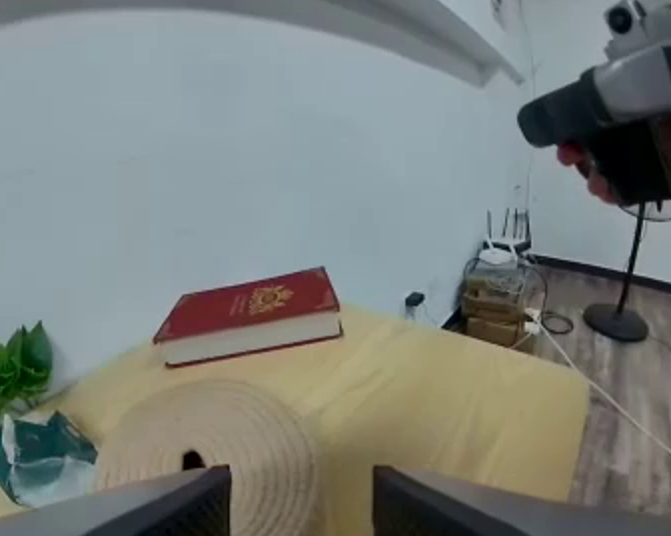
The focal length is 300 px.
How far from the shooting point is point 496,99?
176.7 cm

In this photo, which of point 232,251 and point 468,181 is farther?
point 468,181

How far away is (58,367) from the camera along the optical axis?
372 mm

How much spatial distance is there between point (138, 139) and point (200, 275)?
0.276 m

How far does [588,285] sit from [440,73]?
70.26 inches

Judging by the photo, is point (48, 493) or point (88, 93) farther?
point (88, 93)

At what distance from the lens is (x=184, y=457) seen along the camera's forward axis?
18.1cm

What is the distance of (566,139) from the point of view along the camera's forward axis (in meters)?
0.138

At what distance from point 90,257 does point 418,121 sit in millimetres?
1133

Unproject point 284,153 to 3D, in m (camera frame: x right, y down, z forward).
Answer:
(-0.114, -0.269, 0.687)

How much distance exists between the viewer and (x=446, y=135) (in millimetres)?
1296

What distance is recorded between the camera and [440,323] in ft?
4.914

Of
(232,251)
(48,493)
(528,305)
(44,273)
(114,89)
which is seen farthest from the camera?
(528,305)

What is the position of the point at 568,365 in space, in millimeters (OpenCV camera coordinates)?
(1145, 427, 1235)

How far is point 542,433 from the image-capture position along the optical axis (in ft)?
0.772

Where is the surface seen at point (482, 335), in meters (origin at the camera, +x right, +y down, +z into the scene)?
(0.811, 0.347, 1.553)

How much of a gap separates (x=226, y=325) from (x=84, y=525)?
38.9 centimetres

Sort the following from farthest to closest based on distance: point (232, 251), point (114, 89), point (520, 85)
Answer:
point (520, 85) > point (232, 251) > point (114, 89)

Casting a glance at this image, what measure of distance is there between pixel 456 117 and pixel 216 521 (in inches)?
64.86

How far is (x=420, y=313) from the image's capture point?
131.9 centimetres

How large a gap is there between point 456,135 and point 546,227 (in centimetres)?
133.1

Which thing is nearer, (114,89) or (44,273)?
(44,273)

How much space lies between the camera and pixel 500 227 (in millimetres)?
1914
